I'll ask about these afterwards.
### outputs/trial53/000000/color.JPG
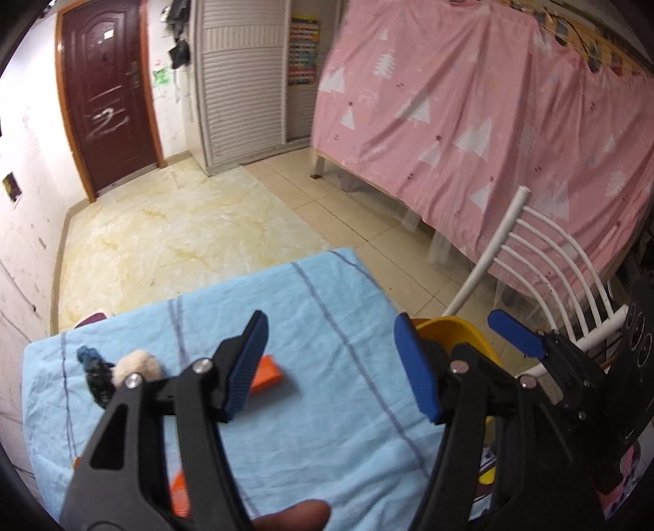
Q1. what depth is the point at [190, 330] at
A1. Along the camera's viewing axis, the point at [190, 330] is 9.5 in out.

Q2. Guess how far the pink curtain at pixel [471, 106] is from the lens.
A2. Seen from the camera, the pink curtain at pixel [471, 106] lies at a depth of 36.3 in.

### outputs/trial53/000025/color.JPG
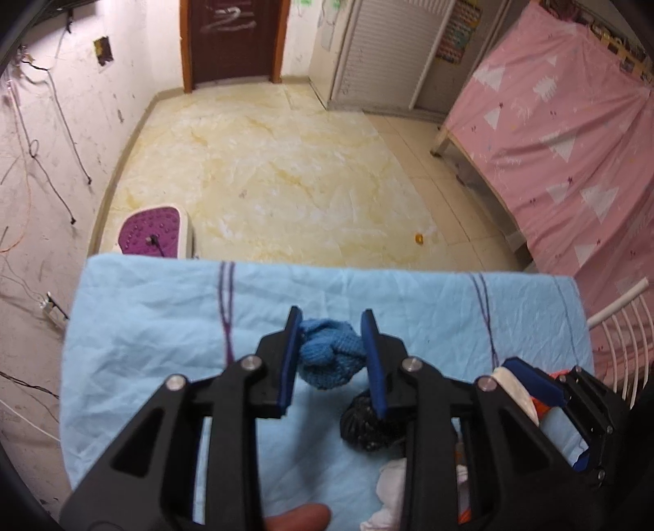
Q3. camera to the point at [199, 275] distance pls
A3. The point at [199, 275] lies at roughly 6.1 in from the camera.

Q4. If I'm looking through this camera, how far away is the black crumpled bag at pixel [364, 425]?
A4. The black crumpled bag at pixel [364, 425] lies at roughly 4.1 in from the camera.

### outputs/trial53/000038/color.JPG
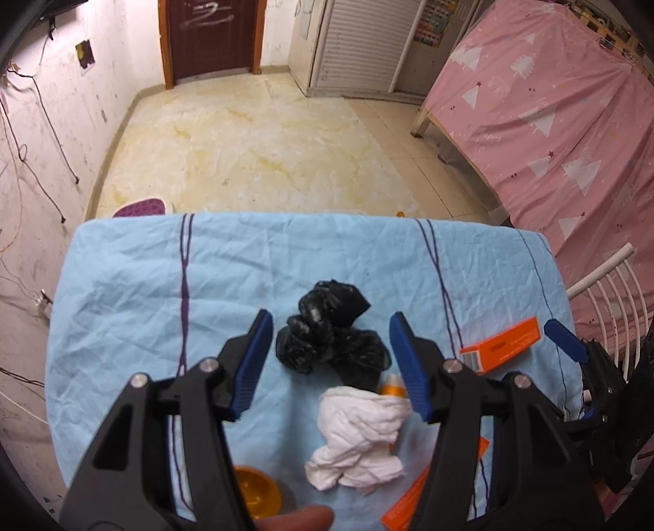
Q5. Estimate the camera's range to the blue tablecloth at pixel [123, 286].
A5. From where the picture was taken, the blue tablecloth at pixel [123, 286] is about 5.5 in away.

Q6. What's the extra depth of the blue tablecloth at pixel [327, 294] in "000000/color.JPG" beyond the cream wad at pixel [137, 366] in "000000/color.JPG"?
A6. The blue tablecloth at pixel [327, 294] in "000000/color.JPG" sits deeper in the scene than the cream wad at pixel [137, 366] in "000000/color.JPG", by 5.0 in.

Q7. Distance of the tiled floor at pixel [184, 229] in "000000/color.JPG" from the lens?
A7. From where the picture was taken, the tiled floor at pixel [184, 229] in "000000/color.JPG" is about 55.6 in away.

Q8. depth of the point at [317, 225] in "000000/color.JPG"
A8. The estimated depth of the point at [317, 225] in "000000/color.JPG" from the camera is 60.8 in.

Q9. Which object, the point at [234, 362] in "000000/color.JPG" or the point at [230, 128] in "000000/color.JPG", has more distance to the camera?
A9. Of the pair the point at [234, 362] in "000000/color.JPG" and the point at [230, 128] in "000000/color.JPG", the one farther out is the point at [230, 128] in "000000/color.JPG".

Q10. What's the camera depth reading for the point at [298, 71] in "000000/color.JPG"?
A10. The distance between the lens and the point at [298, 71] in "000000/color.JPG" is 68.7 in.

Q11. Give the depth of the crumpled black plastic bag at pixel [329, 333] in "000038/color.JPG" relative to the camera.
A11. The distance from the camera to the crumpled black plastic bag at pixel [329, 333] in "000038/color.JPG" comes out to 5.0 in.

